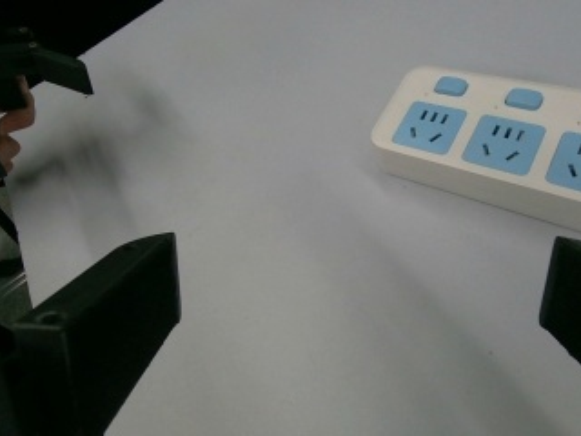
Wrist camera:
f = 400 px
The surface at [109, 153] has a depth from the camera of 14.5 inches.
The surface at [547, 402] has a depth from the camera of 6.5 inches.
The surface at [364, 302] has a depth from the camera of 8.5 inches.
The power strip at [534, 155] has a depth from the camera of 7.6 inches.
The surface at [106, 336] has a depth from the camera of 2.7 inches.
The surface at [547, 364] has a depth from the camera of 6.7 inches.
